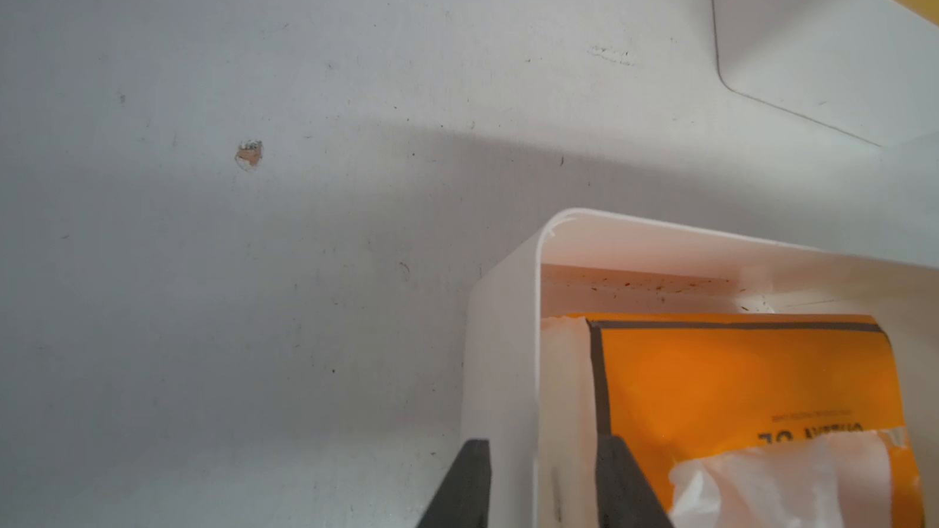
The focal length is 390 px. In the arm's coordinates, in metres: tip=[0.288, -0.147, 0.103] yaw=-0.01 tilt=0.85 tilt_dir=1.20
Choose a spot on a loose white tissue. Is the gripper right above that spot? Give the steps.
Loose white tissue: at (784, 486)
Where the gripper would land: (526, 448)
Error right in the picture ≈ 0.074 m
Error up in the picture ≈ -0.012 m
Picture right, in the arm's axes = (cos(yaw), sin(yaw)) = (cos(-0.01), sin(-0.01)) = (1.000, -0.010)
Picture up, in the arm's axes = (-sin(yaw), cos(yaw)) = (0.010, 1.000)
Move = error right × picture right + error up × picture up = 0.074 × (1.000, -0.010) + (-0.012) × (0.010, 1.000) = (0.074, -0.013) m
New position = tip + move = (0.288, -0.147) + (0.074, -0.013) = (0.362, -0.160) m
Length of the move = √(0.074² + (-0.013)²) = 0.075 m
Lined up (within 0.02 m)? 0.075 ≥ 0.02, so no
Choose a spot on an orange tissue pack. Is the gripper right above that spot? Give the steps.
Orange tissue pack: at (739, 376)
Where the gripper would land: (526, 448)
Error right in the picture ≈ 0.082 m
Error up in the picture ≈ 0.015 m
Picture right, in the arm's axes = (cos(yaw), sin(yaw)) = (cos(-0.01), sin(-0.01)) = (1.000, -0.010)
Picture up, in the arm's axes = (-sin(yaw), cos(yaw)) = (0.010, 1.000)
Move = error right × picture right + error up × picture up = 0.082 × (1.000, -0.010) + 0.015 × (0.010, 1.000) = (0.082, 0.014) m
New position = tip + move = (0.288, -0.147) + (0.082, 0.014) = (0.370, -0.133) m
Length of the move = √(0.082² + 0.014²) = 0.083 m
Lined up (within 0.02 m)? 0.083 ≥ 0.02, so no
